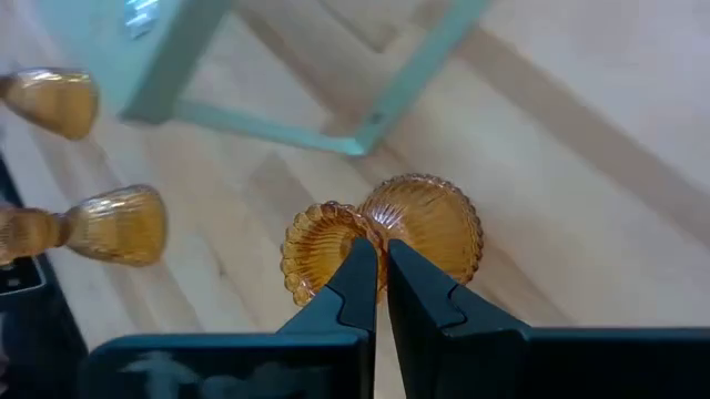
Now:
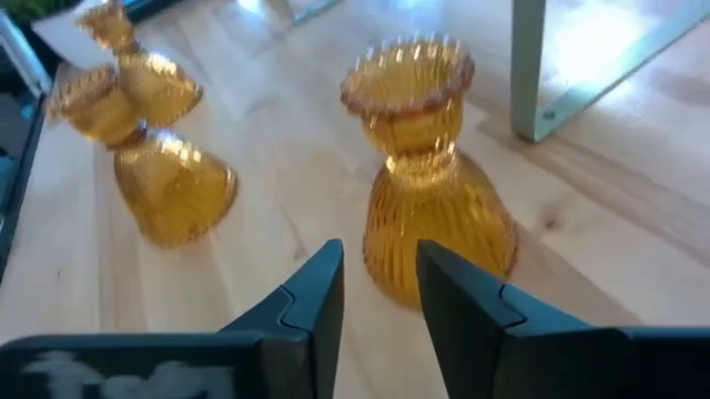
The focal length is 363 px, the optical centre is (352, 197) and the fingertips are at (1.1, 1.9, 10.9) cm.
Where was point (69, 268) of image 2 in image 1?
[94, 283]
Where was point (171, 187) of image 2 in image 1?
[124, 227]
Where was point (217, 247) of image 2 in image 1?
[173, 266]
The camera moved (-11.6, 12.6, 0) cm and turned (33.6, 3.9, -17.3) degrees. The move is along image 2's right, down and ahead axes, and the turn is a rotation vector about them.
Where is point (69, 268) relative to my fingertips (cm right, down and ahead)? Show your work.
Same point in image 1: (94, 283)
Lens distortion: small
Corrected for the turn = (94, 283) rotated by (-33.6, -3.9, 17.3) degrees = (-98, 455)
Shift in y = 455 - 268 = 187 px
Pixels from centre = 455 - 197 = 258 px
Depth = (focal length × move down - pixels from centre × move ahead) / shift = (363 × 12.6 - 258 × 0) / 187 = (4573.8 - 0) / 187 = 4573.8 / 187 = 24.5 cm
Right of the camera ≈ -19.4 cm
Down from the camera ≈ 4.9 cm
Offset = (right, down, depth) - fingertips = (-19.4, 4.9, 24.5) - (1.1, 1.9, 10.9) = (-20.5, 3.0, 13.6) cm
Between the fingers? no
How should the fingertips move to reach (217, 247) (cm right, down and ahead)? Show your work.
Same point in image 1: (173, 266)
Lens distortion: small
Corrected for the turn = (173, 266) rotated by (-33.6, -3.9, 17.3) degrees = (23, 461)
Shift in y = 461 - 247 = 214 px
Pixels from centre = 461 - 197 = 264 px
Depth = (focal length × move down - pixels from centre × move ahead) / shift = (363 × 12.6 - 264 × 0) / 214 = (4573.8 - 0) / 214 = 4573.8 / 214 = 21.4 cm
Right of the camera = (x - centre x) × depth / focal length = (217 - 352) × 21.4 / 363 = -8.0 cm
Down from the camera = (y - centre y) × depth / focal length = (247 - 197) × 21.4 / 363 = 2.9 cm
Offset = (right, down, depth) - fingertips = (-8.0, 2.9, 21.4) - (1.1, 1.9, 10.9) = (-9.1, 1.0, 10.5) cm
Between the fingers? no
